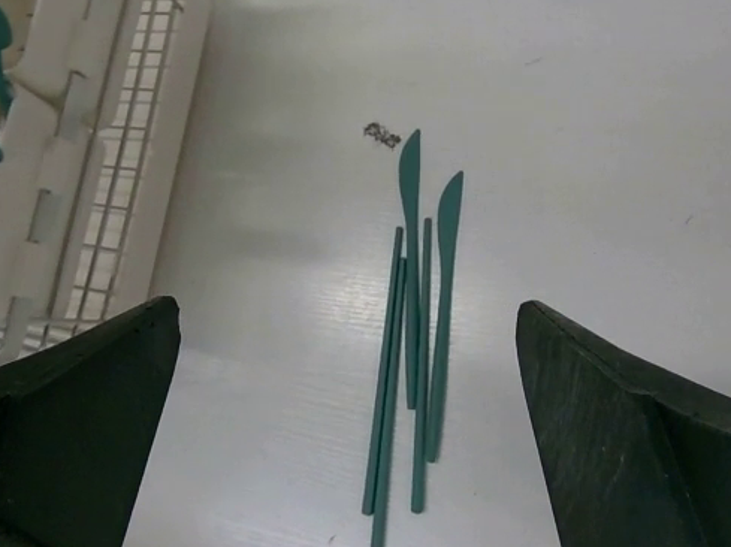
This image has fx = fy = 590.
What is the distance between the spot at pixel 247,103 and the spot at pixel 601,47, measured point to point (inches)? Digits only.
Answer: 10.3
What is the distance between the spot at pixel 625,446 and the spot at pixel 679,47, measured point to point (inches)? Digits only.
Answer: 14.3
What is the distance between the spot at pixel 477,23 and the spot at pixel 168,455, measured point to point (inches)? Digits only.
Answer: 15.1
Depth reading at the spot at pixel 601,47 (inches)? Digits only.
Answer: 14.9
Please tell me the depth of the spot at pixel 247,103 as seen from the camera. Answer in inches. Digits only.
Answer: 17.9
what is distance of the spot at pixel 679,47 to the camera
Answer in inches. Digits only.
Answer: 14.3
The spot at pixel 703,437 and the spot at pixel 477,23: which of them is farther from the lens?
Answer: spot at pixel 477,23
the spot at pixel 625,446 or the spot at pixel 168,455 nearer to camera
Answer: spot at pixel 625,446
